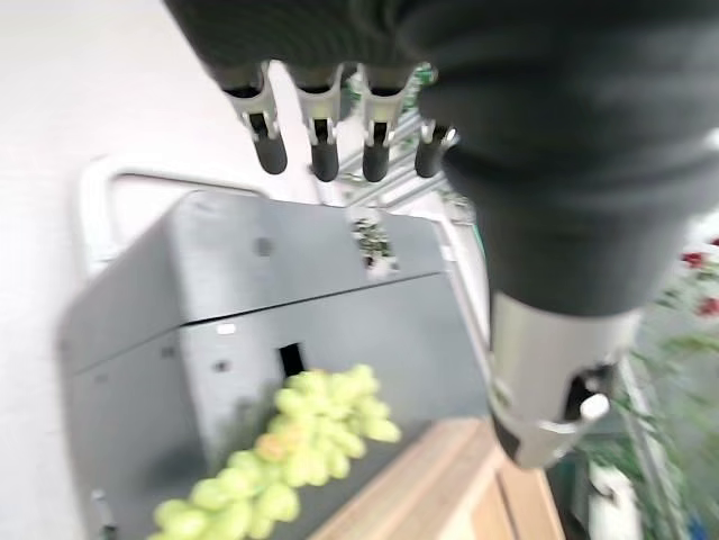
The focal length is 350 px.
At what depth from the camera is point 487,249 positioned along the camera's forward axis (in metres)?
0.074

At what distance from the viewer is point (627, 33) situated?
41 mm

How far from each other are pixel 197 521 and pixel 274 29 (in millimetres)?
315

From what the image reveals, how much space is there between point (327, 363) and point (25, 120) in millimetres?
775

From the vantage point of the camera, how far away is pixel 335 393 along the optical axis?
36.3 centimetres

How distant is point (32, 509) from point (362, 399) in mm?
545

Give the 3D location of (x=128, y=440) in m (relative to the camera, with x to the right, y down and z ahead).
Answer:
(-0.240, 0.152, 0.359)

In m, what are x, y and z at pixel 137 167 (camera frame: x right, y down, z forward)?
(-0.514, -0.277, 0.799)

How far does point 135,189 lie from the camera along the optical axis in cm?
79.0

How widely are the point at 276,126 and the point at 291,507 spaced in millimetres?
293

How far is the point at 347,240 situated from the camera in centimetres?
60.7

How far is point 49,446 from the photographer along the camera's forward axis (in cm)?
55.5

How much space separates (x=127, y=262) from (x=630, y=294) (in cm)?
39.9

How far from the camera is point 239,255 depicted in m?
0.410

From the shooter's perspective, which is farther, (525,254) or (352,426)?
(352,426)

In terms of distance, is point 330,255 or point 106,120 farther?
point 106,120

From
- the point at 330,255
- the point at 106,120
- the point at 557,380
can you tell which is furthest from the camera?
the point at 106,120

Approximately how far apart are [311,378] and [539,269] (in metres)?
0.333

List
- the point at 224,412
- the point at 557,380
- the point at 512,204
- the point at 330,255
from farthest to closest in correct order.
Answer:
the point at 330,255 > the point at 224,412 > the point at 557,380 > the point at 512,204

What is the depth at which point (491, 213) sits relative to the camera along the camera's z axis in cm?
6.4

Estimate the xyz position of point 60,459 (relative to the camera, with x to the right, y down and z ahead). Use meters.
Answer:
(-0.429, 0.238, 0.494)

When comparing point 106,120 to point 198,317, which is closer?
point 198,317

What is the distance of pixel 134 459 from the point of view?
1.161ft
